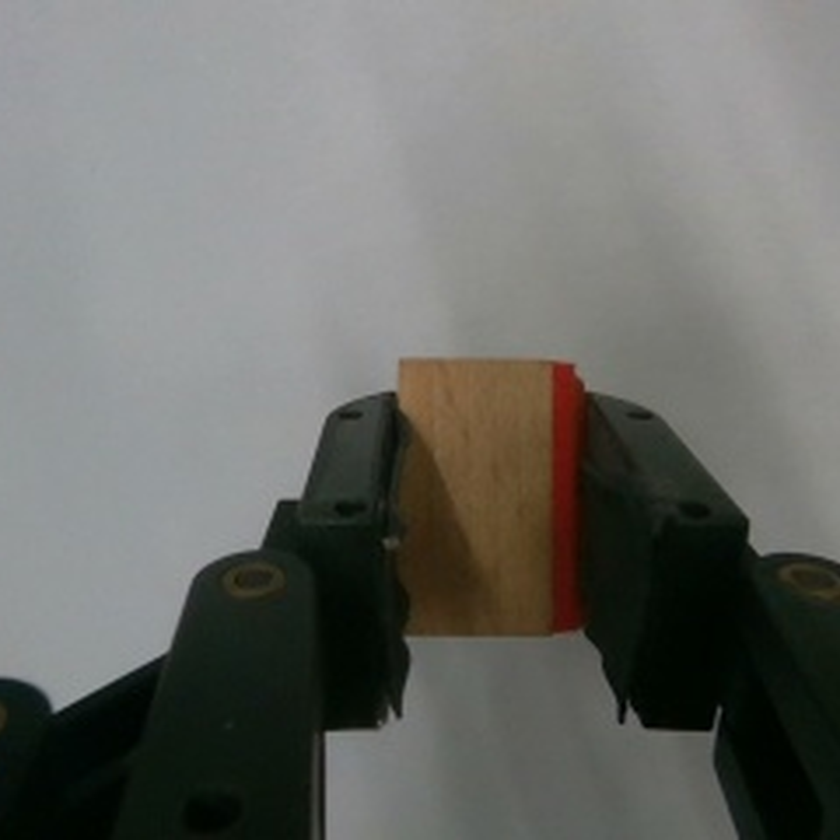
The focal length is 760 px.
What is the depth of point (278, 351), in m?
0.158
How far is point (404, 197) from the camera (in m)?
0.164
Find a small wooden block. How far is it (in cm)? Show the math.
Location: (488, 491)
Opposite edges: (490, 362), (490, 635)
Size in pixels = 635 − 362 = 273 px
Real size ≈ 3.4 cm
Depth = focal length × real size ÷ size in pixels = 760 × 3.4 ÷ 273 = 9.5 cm
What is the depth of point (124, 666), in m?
0.147
